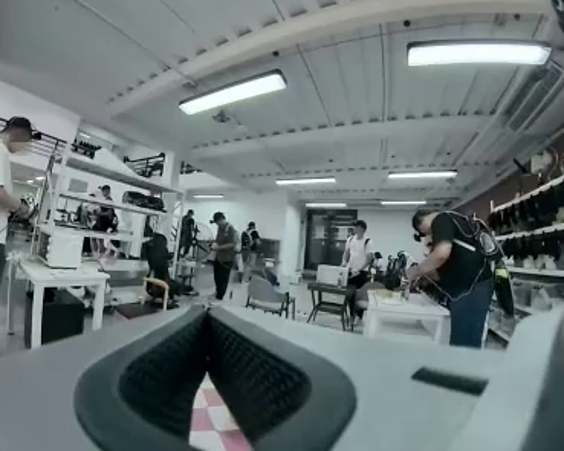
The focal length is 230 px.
Input: Guess how far the spot at <414, 275> is from the lens.
Output: Close to 2.06 metres.
Input: Guess how far the spot at <272, 6> is from the lens.
Output: Close to 1.38 metres.
Input: Guess how far the spot at <9, 277> is from the lens.
Output: Close to 1.10 metres.
Input: Guess how far the spot at <398, 193> is from the lens.
Output: Close to 5.25 metres.
